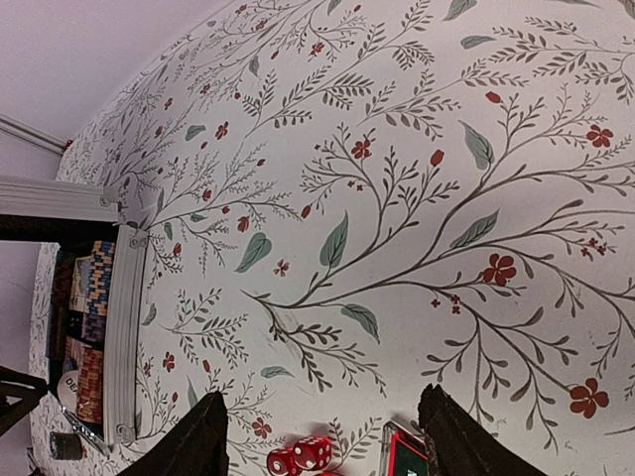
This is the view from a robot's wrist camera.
> When you look at this picture and think about how far things are from the camera, which would you say is nearer, the spot at pixel (116, 22) or the spot at pixel (404, 460)?
the spot at pixel (404, 460)
> How far does the black-red triangular marker at (407, 459) lie from the point of view of this shot?
0.135 metres
> Can you tell how far the floral worktop at (397, 198) is from the camera?
0.179 metres
